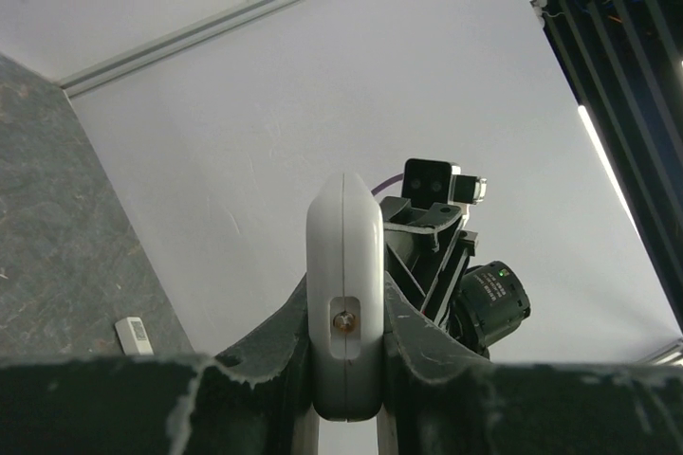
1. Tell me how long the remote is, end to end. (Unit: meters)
0.057m
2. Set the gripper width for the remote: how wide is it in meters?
0.016m
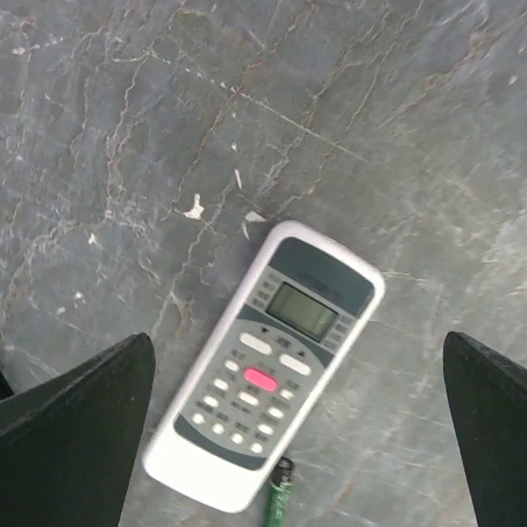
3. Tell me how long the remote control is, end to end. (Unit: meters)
0.134m
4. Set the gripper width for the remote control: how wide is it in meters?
0.054m
